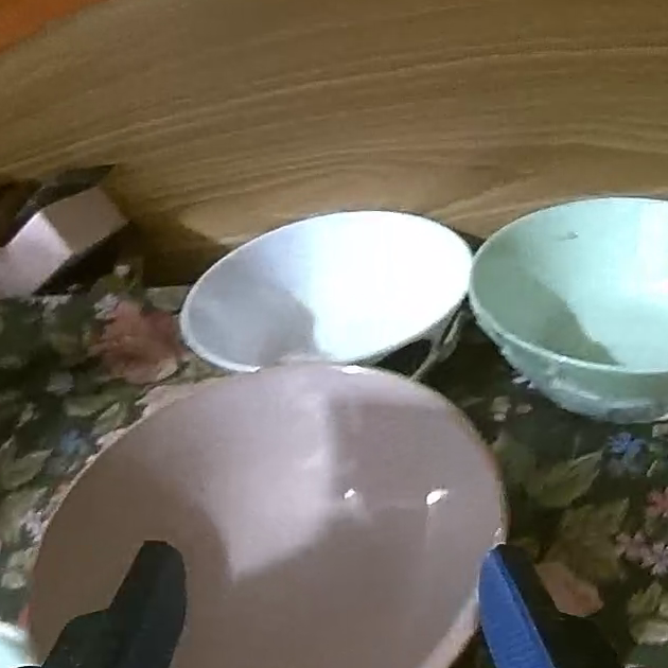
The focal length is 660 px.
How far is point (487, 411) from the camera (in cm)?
28.5
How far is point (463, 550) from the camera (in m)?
0.195
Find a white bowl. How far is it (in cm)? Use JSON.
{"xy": [327, 292], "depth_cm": 37.1}
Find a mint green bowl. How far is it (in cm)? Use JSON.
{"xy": [623, 308], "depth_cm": 30.7}
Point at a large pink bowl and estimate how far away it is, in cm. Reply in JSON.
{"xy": [284, 557], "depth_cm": 24.7}
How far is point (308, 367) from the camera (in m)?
0.253
